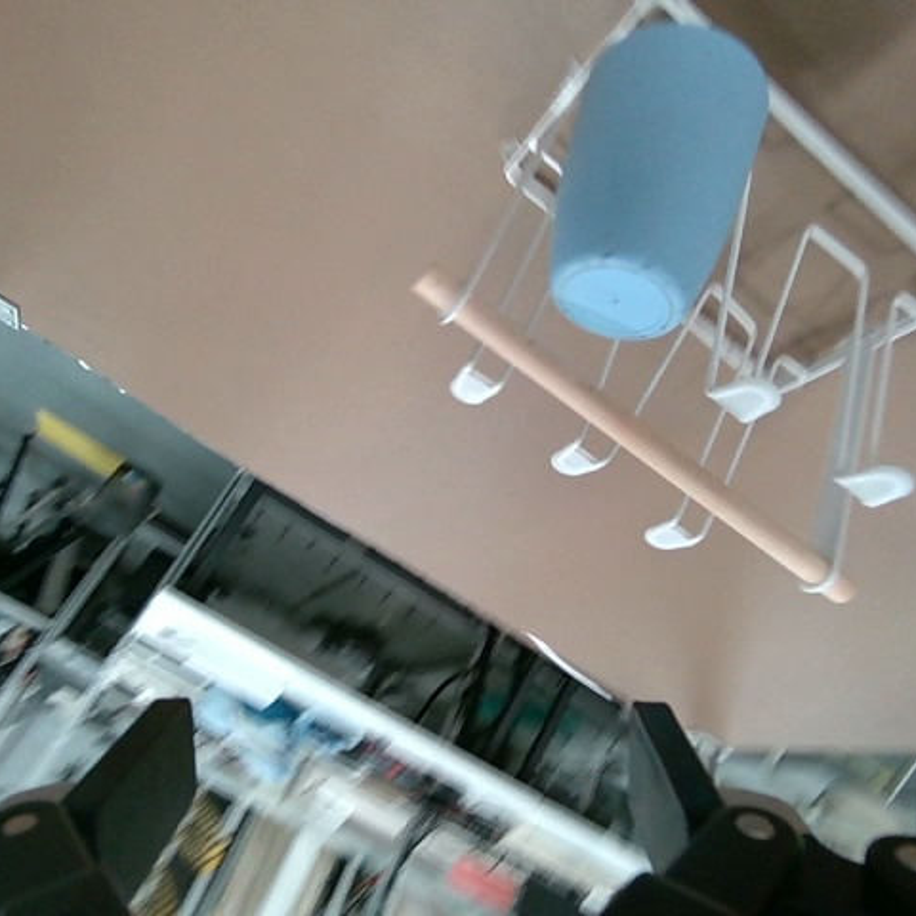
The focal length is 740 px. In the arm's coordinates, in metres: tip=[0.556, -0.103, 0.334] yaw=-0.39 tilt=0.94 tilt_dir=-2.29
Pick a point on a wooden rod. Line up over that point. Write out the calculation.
Wooden rod: at (680, 472)
Where the gripper would land: (627, 256)
Error right in the image ~ 0.043 m
Error up in the image ~ -0.099 m
Image right, in the arm's axes = (cos(yaw), sin(yaw)) = (cos(-0.39), sin(-0.39)) = (0.925, -0.380)
Image up, in the arm's axes = (-sin(yaw), cos(yaw)) = (0.380, 0.925)
Move = error right * image right + error up * image up = 0.043 * (0.925, -0.380) + (-0.099) * (0.380, 0.925) = (0.002, -0.108) m
Target = tip + move = (0.556, -0.103) + (0.002, -0.108) = (0.558, -0.211) m
Distance to move = sqrt(0.002**2 + (-0.108)**2) = 0.108 m
Lined up before moving (within 0.02 m)? 0.108 >= 0.02, so no
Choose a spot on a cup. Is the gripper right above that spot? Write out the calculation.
Cup: at (653, 182)
Where the gripper would land: (627, 256)
Error right in the image ~ 0.000 m
Error up in the image ~ 0.011 m
Image right, in the arm's axes = (cos(yaw), sin(yaw)) = (cos(-0.39), sin(-0.39)) = (0.925, -0.380)
Image up, in the arm's axes = (-sin(yaw), cos(yaw)) = (0.380, 0.925)
Move = error right * image right + error up * image up = 0.000 * (0.925, -0.380) + 0.011 * (0.380, 0.925) = (0.004, 0.010) m
Target = tip + move = (0.556, -0.103) + (0.004, 0.010) = (0.560, -0.093) m
Distance to move = sqrt(0.004**2 + 0.010**2) = 0.011 m
Lined up (within 0.02 m)? 0.011 < 0.02, so yes
